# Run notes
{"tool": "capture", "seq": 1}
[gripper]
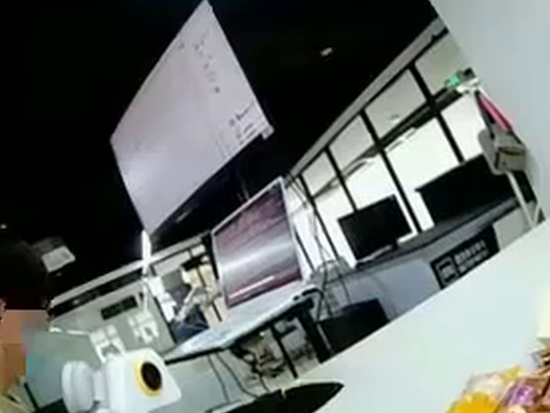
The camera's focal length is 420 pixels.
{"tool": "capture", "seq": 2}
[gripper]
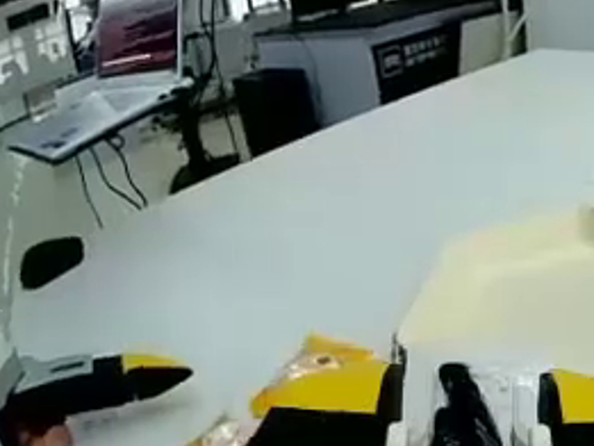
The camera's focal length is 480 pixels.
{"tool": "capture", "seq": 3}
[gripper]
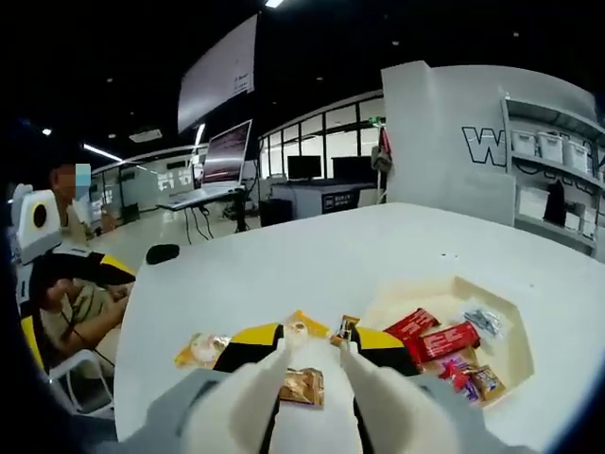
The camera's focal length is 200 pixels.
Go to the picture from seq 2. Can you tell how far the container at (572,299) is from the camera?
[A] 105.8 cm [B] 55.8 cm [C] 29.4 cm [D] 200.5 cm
[C] 29.4 cm
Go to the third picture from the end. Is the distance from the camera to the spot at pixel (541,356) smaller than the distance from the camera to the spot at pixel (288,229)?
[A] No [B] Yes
[B] Yes
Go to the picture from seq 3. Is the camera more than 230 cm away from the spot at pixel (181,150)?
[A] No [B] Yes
[B] Yes
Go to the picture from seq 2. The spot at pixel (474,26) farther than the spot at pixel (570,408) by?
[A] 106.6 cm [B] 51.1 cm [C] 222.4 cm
[C] 222.4 cm
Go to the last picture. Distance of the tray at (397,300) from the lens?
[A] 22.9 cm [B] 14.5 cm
[A] 22.9 cm
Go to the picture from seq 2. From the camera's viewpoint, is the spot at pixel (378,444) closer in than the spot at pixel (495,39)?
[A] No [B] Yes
[B] Yes
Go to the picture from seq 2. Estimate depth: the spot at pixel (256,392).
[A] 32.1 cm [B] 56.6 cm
[A] 32.1 cm
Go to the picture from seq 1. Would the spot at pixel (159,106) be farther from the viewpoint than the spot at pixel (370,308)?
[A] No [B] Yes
[A] No
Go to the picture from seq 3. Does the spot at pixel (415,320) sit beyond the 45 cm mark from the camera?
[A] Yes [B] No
[B] No
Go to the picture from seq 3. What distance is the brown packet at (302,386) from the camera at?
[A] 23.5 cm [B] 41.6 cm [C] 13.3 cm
[C] 13.3 cm
